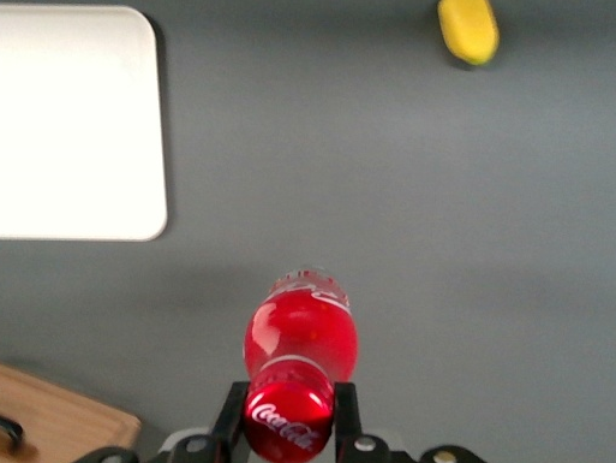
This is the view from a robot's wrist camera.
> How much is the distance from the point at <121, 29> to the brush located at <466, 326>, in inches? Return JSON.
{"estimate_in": null}
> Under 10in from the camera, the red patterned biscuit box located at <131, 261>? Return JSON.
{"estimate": null}
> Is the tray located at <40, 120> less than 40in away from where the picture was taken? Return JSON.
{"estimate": true}
